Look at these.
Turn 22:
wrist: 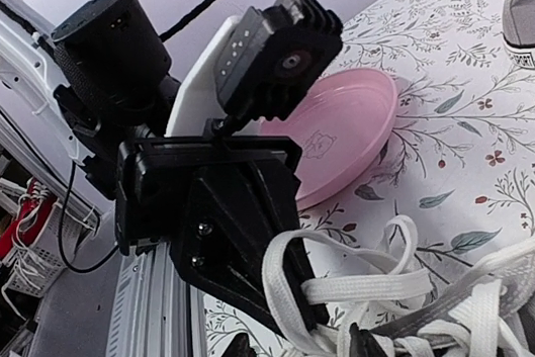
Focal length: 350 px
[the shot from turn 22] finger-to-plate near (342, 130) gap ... 27.3 cm
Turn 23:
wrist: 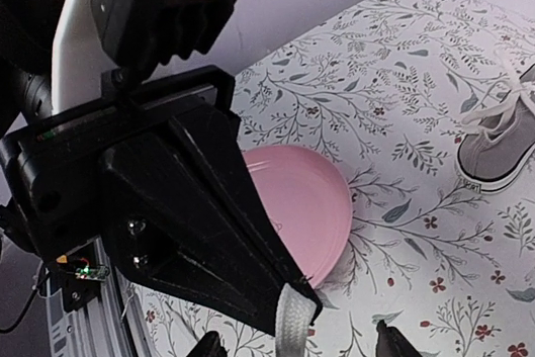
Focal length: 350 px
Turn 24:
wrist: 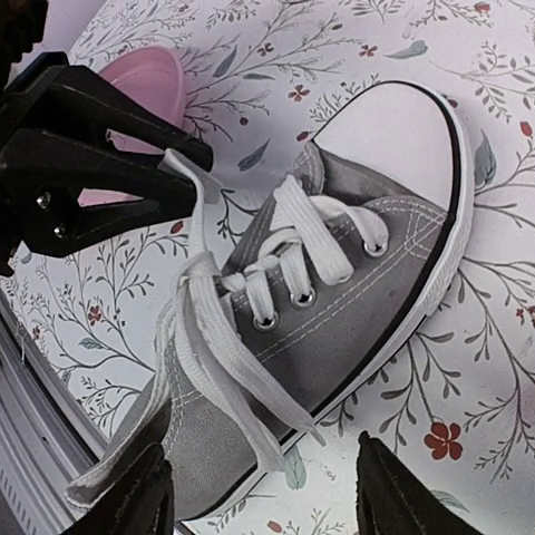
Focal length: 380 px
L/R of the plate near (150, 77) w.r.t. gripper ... left
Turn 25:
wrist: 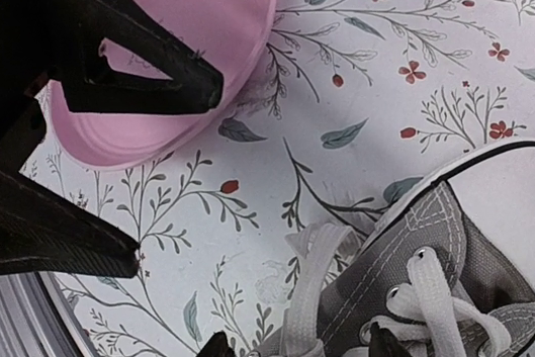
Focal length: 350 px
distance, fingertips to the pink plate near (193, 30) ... 21.2 cm
